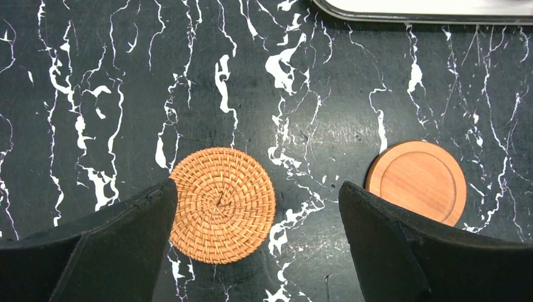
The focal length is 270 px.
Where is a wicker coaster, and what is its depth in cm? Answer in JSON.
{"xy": [226, 197], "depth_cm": 23.1}
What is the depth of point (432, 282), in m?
0.069
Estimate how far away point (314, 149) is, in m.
0.242
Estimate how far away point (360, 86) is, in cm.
24.7
